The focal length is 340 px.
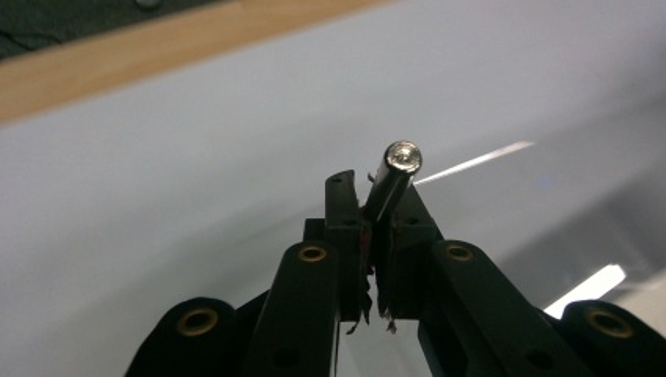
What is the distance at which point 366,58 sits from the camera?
23.4 cm

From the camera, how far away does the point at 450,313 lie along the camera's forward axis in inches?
2.48

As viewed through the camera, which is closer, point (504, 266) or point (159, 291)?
point (159, 291)

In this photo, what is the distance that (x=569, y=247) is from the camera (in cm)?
18.8

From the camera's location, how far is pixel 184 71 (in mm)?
211

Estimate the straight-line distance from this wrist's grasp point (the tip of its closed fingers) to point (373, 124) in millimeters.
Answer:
108

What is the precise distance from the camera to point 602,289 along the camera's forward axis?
18.0cm

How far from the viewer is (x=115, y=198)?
17.1cm

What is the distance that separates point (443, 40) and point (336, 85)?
0.318ft

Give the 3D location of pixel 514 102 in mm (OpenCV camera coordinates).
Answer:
(124, -59, 233)

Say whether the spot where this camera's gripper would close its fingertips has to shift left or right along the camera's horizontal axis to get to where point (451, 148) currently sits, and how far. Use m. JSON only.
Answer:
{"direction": "right", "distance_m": 0.063}

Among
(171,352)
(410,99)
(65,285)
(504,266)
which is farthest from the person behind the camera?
(410,99)

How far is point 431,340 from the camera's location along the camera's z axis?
73 mm

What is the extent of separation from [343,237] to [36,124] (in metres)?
0.199

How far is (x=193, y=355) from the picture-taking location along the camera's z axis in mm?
49

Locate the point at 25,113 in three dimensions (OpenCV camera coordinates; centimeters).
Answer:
(-17.4, -4.2, 19.1)

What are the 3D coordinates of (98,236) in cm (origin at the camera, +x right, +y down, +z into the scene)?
(-11.2, 2.3, 16.2)

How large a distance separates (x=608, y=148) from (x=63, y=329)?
320 millimetres

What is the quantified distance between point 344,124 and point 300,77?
4.5cm

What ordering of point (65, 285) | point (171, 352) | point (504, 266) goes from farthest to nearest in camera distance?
1. point (504, 266)
2. point (65, 285)
3. point (171, 352)

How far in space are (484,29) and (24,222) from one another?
0.317 meters

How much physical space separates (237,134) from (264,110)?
0.075ft

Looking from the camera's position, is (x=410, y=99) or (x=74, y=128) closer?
(x=74, y=128)

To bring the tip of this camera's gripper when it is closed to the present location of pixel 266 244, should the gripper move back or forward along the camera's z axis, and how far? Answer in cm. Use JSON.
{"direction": "forward", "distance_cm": 5.8}

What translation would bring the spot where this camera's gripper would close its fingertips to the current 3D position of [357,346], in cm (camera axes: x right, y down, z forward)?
(0.1, 6.9, 4.2)

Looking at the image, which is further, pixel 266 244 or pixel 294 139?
pixel 294 139

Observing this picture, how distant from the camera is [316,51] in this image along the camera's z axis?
0.232 metres
